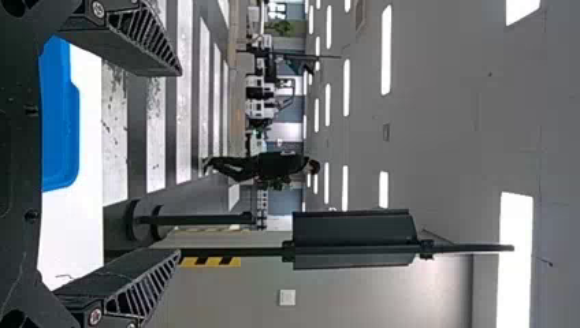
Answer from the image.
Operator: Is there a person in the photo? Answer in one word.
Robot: Yes
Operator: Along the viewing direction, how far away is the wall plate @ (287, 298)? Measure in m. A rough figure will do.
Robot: 2.2 m
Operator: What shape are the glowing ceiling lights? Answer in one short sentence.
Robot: The ceiling lights are long rectangles.
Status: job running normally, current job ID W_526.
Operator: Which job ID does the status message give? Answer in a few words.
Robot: W_526
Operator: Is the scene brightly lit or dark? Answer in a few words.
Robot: Brightly lit
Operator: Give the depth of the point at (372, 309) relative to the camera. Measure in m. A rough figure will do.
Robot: 2.3 m
